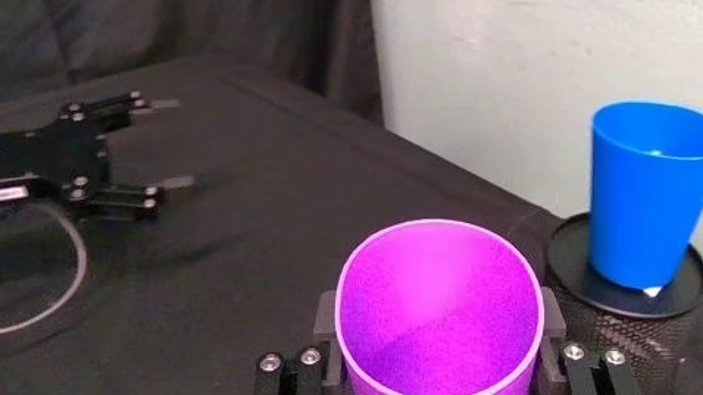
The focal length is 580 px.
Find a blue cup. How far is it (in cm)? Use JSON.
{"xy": [649, 223], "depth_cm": 27.1}
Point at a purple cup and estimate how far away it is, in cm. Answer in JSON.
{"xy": [440, 298], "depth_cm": 17.2}
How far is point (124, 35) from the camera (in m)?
0.794
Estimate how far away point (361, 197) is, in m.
0.539
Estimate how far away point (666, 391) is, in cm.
31.8
